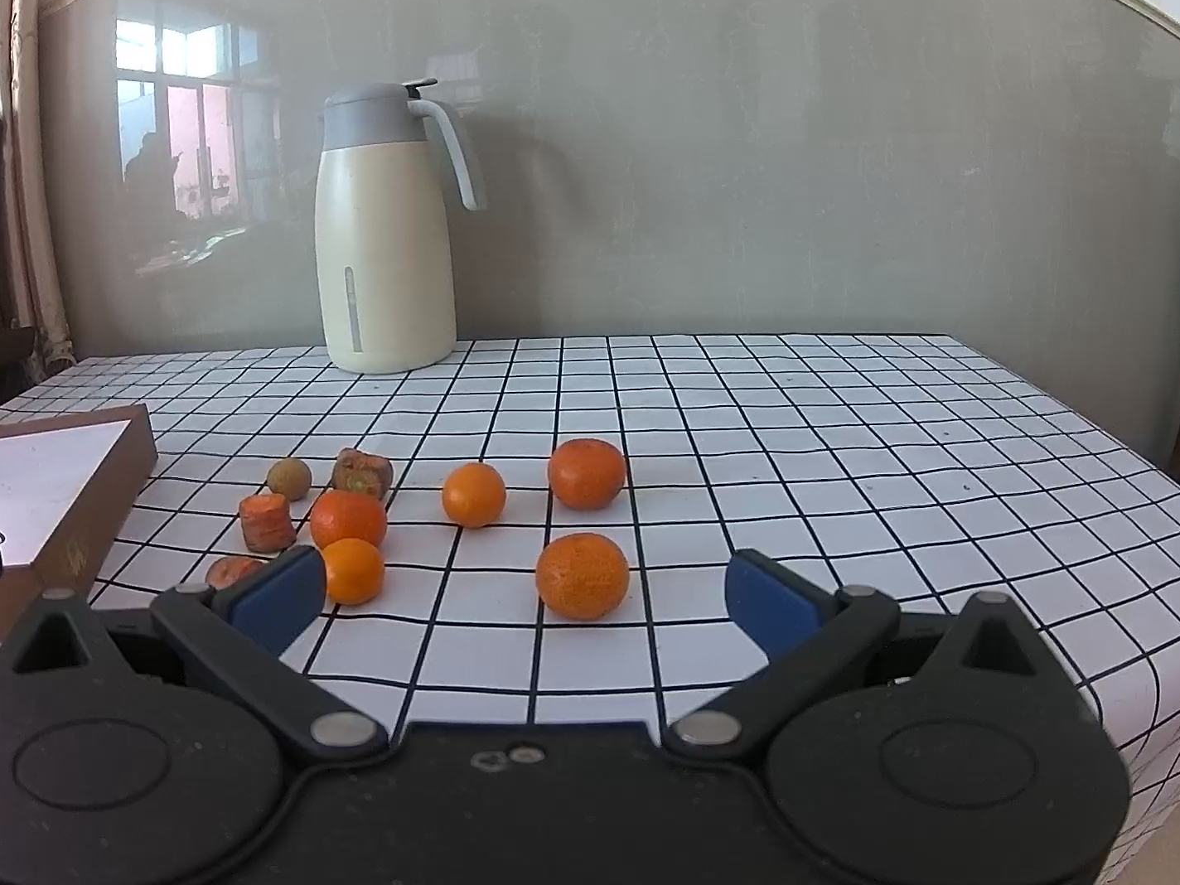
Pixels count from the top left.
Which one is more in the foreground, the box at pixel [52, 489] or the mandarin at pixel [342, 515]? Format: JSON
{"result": "mandarin"}
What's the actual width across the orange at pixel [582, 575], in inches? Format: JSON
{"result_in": 1.5}
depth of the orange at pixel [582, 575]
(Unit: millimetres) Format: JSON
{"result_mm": 247}
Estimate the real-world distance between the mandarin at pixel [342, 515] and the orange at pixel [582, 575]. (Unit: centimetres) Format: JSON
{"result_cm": 12.4}
